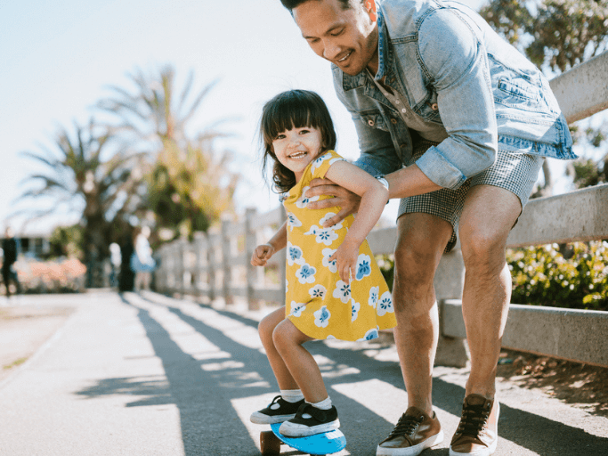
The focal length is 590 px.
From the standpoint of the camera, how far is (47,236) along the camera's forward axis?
1511 inches

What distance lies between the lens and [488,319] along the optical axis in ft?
6.13

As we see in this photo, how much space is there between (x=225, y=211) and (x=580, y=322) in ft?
54.4

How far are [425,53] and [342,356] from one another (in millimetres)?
2759

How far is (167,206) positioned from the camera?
61.2ft

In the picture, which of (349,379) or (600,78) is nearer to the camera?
(600,78)

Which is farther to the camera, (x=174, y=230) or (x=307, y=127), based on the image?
(x=174, y=230)

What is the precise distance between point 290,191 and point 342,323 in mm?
495

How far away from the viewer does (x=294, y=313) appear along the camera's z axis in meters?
1.92

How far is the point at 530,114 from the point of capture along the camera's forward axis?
193cm

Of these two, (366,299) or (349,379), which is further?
(349,379)

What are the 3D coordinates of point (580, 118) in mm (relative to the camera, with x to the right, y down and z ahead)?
(1158, -460, 2451)

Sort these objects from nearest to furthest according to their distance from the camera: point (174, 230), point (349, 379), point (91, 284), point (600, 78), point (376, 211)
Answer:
point (376, 211), point (600, 78), point (349, 379), point (174, 230), point (91, 284)

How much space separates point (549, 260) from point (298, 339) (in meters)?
2.49

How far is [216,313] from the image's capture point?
834cm

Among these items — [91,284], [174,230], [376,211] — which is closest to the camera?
[376,211]

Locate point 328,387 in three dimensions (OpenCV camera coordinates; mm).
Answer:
(126, 837, 3096)

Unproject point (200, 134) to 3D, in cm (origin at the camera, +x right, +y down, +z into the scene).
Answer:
(-381, -343, 2189)

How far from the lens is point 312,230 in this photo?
1.97 meters

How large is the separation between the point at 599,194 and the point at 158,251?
57.5 feet

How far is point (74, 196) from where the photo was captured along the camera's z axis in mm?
24889

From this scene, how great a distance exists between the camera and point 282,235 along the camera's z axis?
227cm

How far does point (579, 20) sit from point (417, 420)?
5.60 meters
